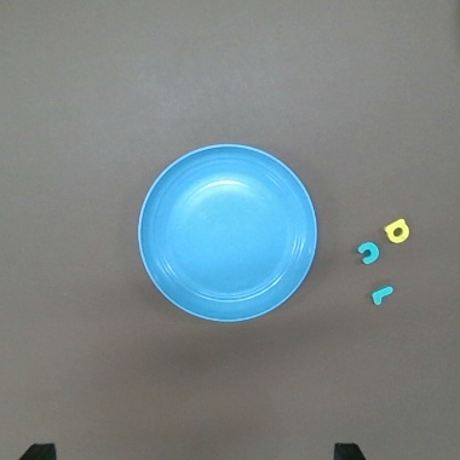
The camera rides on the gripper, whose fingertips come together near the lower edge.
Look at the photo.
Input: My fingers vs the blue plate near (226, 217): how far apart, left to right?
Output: right 1.0 centimeters
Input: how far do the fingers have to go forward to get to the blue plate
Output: 38.1 centimeters
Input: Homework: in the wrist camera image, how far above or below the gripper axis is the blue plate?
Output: up 9.7 centimeters
